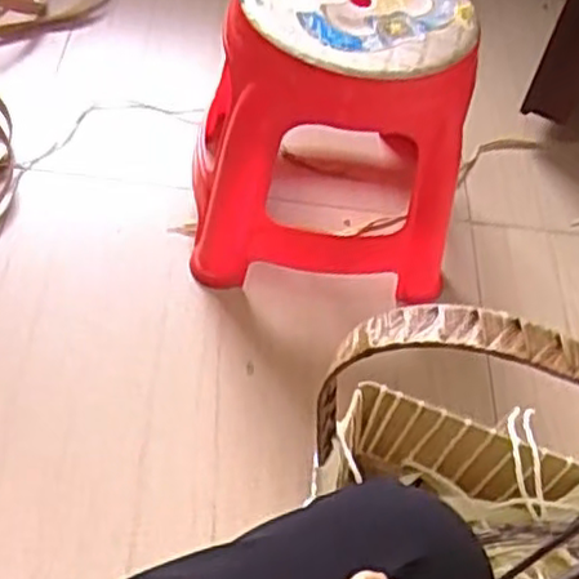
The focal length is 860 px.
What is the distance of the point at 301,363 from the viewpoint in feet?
3.296

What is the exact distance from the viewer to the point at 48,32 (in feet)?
4.319

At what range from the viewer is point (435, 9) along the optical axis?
3.047 feet

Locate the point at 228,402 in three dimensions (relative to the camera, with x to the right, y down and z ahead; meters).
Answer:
(-0.070, 0.131, 0.995)

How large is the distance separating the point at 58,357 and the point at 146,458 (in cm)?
18.3

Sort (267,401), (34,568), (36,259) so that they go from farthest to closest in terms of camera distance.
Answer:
(36,259) > (267,401) > (34,568)

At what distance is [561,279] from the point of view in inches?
46.65

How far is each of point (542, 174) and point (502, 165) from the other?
0.062 meters

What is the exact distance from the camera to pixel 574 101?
4.510 feet

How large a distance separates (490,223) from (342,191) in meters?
0.226

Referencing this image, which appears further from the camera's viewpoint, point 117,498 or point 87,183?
point 87,183

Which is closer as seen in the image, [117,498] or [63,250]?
[117,498]

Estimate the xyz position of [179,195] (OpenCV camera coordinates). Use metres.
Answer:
(-0.145, -0.125, 1.135)

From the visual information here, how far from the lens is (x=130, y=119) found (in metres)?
1.227

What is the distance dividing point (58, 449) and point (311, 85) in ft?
1.584

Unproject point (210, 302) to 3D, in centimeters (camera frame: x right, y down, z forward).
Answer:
(-9.7, 1.6, 106.1)

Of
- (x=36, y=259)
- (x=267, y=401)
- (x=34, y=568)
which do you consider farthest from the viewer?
(x=36, y=259)

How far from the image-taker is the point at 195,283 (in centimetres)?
107.5

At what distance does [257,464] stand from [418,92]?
0.436 meters

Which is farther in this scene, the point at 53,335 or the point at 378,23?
the point at 53,335

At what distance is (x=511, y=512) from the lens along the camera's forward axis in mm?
817

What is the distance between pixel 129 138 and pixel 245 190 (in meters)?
0.326

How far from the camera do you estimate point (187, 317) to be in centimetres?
106.7
